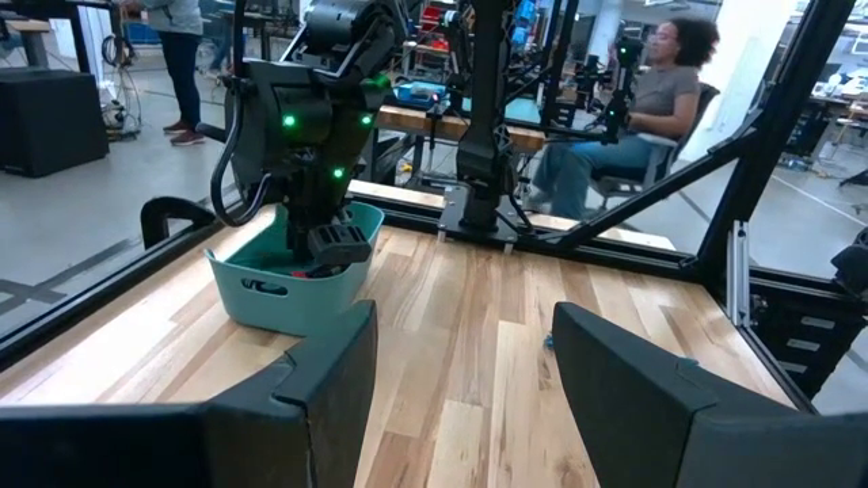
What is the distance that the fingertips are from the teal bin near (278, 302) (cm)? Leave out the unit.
35.3
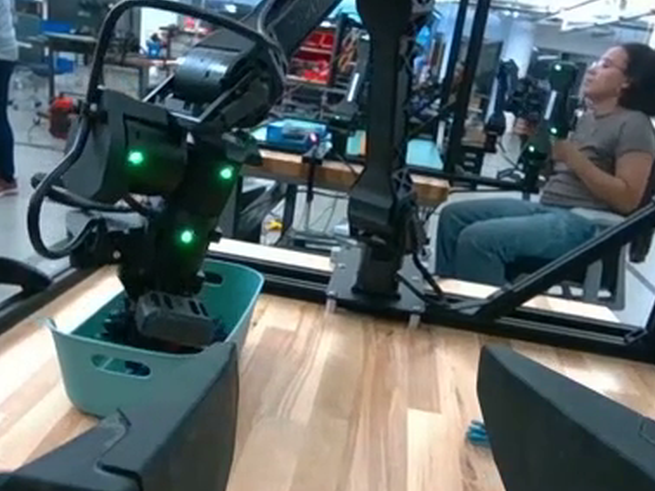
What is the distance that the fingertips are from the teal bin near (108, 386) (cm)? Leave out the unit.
37.5
